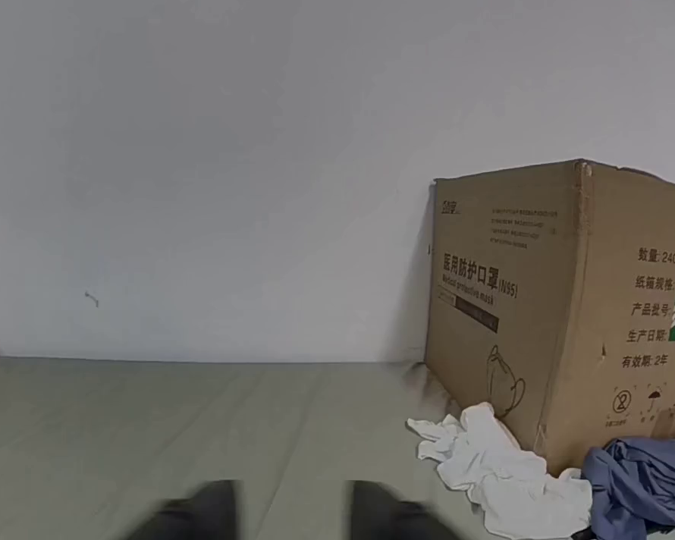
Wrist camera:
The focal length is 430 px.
estimated depth of pixel <544, 255>: 0.623m
pixel <379, 150> distance from pixel <248, 262>: 0.452m
pixel <248, 262> depth from viewpoint: 1.103m
depth at pixel <186, 284>: 1.087m
depth to pixel <656, 273>: 0.561m
